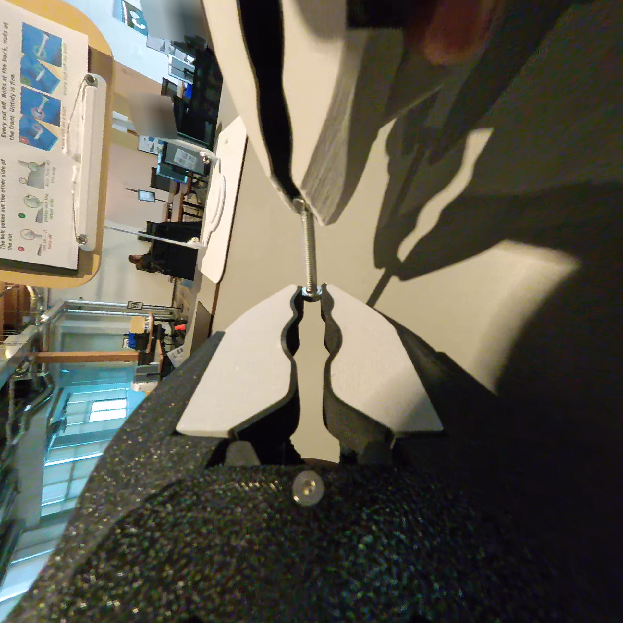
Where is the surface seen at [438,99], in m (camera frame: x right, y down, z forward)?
(0.058, -0.098, 0.120)

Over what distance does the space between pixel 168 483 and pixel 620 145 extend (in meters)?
0.144

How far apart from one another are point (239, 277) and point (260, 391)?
0.832 ft

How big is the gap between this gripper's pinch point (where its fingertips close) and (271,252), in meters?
0.119

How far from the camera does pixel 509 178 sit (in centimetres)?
9.5

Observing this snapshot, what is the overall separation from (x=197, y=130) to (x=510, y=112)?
2824 millimetres

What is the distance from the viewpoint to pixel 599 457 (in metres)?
0.072

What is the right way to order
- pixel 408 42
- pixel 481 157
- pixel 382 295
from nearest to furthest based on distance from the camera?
pixel 408 42 < pixel 481 157 < pixel 382 295

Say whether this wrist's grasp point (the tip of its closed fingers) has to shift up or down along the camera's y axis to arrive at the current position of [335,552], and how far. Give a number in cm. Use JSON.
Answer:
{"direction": "down", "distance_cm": 4.9}

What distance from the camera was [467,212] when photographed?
0.105 meters

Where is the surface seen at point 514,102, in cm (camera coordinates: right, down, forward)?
(7.4, -7.6, 9.5)

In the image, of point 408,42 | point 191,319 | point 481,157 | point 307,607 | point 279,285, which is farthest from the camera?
point 191,319

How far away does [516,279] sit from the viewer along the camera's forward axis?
9.0 centimetres

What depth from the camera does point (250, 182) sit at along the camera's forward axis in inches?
11.99

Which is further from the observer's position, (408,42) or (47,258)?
(47,258)

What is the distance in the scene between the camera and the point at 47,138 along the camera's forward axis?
323mm

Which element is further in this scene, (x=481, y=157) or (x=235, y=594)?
(x=481, y=157)

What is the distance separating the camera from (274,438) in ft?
0.236

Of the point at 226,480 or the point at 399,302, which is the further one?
the point at 399,302

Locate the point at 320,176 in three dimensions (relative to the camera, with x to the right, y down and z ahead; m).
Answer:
(0.003, -0.041, 0.078)

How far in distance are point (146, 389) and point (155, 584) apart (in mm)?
4758

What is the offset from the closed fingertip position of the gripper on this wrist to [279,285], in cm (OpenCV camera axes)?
(-2.8, -1.3, 8.4)

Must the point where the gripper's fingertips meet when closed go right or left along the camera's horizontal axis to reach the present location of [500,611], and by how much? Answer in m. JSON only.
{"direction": "right", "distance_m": 0.027}

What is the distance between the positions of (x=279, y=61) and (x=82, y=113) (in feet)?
1.311

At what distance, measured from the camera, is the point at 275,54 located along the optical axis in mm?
77

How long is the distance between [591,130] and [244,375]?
5.01 inches

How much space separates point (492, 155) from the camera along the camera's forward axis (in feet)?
0.327
